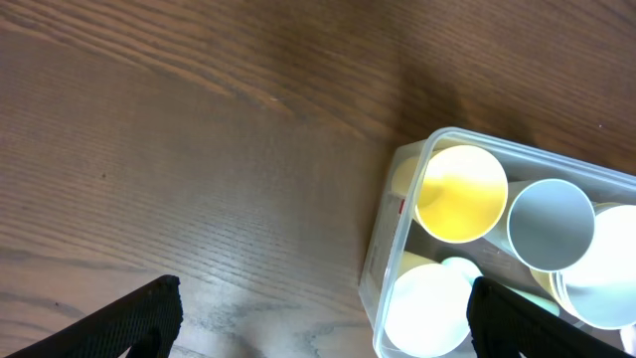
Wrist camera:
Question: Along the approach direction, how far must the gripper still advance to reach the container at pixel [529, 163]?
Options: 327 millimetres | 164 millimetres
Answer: 164 millimetres

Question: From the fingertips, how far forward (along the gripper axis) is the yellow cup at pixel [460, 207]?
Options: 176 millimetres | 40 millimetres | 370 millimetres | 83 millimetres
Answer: 176 millimetres

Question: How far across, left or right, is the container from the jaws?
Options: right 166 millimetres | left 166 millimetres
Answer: right 166 millimetres

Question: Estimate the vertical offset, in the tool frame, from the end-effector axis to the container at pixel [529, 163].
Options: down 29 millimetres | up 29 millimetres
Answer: down 29 millimetres

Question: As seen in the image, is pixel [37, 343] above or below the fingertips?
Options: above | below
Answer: below

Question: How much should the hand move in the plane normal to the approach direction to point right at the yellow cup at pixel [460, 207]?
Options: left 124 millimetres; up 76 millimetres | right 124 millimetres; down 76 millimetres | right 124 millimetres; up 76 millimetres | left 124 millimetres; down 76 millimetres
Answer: right 124 millimetres; down 76 millimetres

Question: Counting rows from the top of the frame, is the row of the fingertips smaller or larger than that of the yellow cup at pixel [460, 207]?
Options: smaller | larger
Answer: larger

